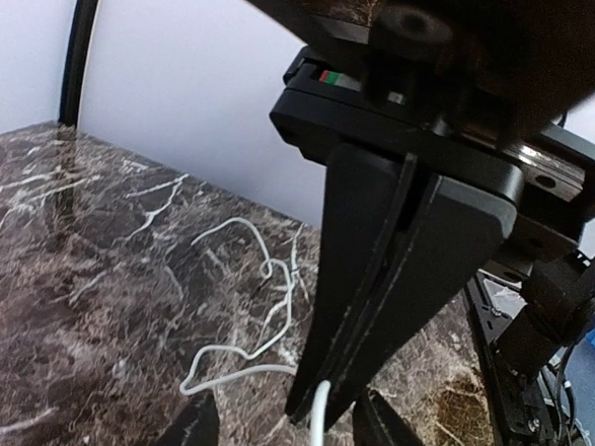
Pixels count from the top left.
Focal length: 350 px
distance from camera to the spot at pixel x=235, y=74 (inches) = 18.6
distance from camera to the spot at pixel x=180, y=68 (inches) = 19.1
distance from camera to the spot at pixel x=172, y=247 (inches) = 12.5
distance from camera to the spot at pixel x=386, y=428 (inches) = 2.7
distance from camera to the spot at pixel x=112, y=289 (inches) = 9.6
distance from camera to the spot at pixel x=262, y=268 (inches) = 13.4
